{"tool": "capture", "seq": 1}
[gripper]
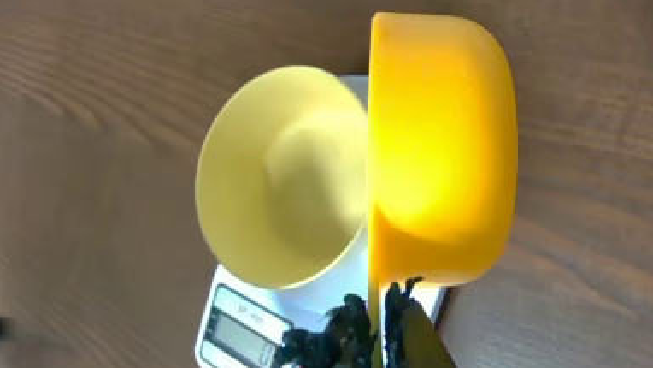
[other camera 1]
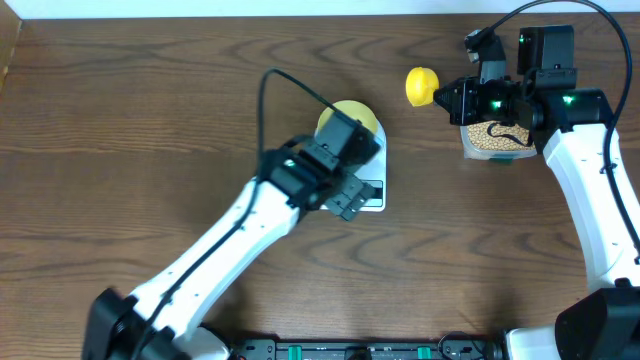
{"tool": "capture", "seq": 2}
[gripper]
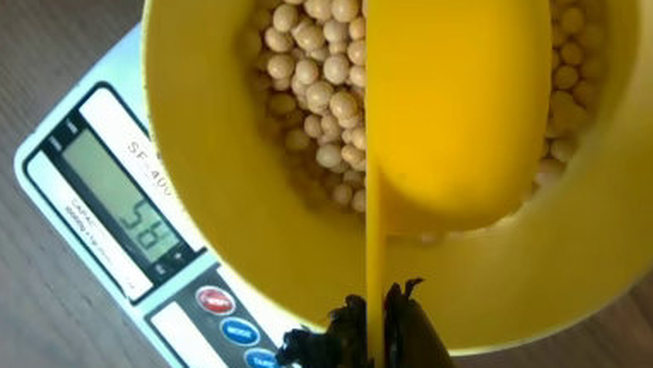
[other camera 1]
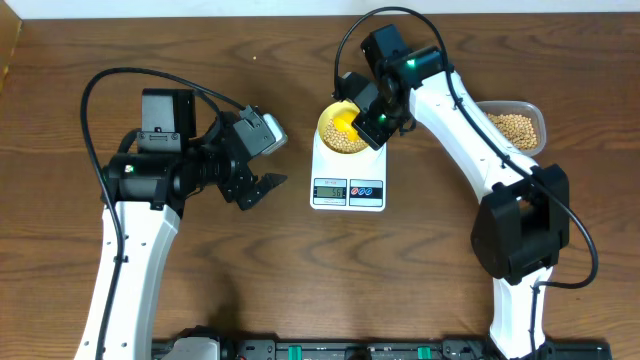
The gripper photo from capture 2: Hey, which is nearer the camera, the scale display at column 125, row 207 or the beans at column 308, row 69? The beans.
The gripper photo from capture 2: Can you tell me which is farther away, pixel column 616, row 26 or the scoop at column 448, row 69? Pixel column 616, row 26.
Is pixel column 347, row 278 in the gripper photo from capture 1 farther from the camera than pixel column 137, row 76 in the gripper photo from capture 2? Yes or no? Yes.
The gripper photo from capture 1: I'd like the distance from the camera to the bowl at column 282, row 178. About 34.9 centimeters.
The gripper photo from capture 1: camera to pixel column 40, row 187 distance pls About 54.9 centimeters.
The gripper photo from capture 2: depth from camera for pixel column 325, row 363 About 7.8 centimeters.
